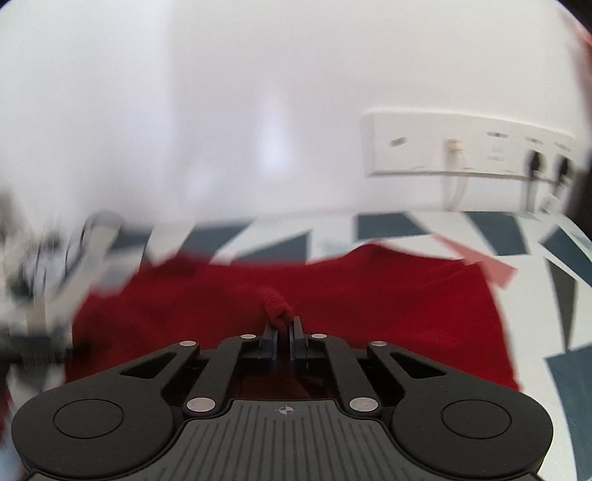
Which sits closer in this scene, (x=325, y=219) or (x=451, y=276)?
(x=451, y=276)

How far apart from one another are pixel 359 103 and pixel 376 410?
14.86 inches

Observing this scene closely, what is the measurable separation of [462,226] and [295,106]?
11.63 inches

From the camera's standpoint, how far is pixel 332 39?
28.1 centimetres

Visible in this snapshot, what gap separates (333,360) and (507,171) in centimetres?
45.6

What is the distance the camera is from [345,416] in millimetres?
52

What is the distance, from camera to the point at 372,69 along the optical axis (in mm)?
296

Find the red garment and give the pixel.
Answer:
[370,296]

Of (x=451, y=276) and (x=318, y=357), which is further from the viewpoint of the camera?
(x=451, y=276)

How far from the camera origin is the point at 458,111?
298mm

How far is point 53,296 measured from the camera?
367 millimetres

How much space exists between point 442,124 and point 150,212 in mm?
528

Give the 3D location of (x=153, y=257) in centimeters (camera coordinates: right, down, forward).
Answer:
(-19.9, 0.2, 39.4)

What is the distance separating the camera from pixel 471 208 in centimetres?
37.5

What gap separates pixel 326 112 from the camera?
34.5cm

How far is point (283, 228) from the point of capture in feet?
1.34

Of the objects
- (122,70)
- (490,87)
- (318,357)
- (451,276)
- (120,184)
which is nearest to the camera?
(318,357)

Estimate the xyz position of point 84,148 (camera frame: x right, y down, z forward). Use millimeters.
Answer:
(-409, -223, 429)
